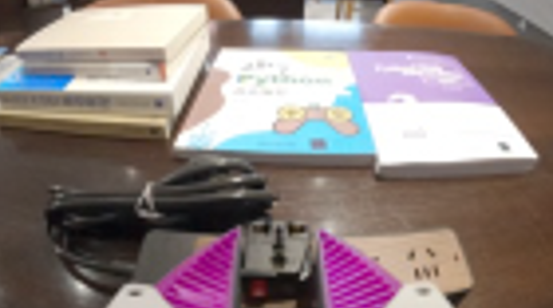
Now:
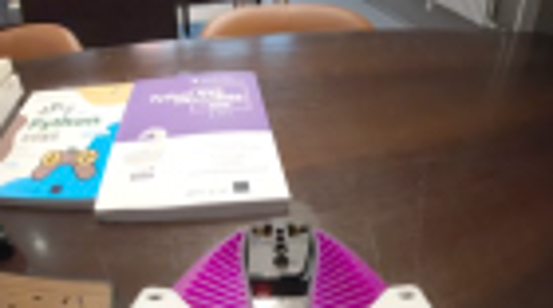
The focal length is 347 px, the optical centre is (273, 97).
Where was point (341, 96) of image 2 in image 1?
[526, 87]
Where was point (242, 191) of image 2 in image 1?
[507, 151]
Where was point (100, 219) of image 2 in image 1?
[380, 175]
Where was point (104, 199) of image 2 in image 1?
[385, 154]
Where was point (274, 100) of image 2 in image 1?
[479, 83]
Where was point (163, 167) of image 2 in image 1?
[430, 128]
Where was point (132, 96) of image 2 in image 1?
[352, 63]
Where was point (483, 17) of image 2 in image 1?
out of view
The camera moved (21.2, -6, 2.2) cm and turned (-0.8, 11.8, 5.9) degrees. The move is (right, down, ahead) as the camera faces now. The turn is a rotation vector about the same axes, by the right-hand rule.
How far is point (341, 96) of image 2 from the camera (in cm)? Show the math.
In image 1: (526, 87)
Lens distortion: too large to triangulate
Depth by eye ≈ 51.7 cm
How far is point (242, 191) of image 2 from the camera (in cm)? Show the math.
In image 1: (507, 151)
Lens distortion: too large to triangulate
Depth by eye ≈ 32.5 cm
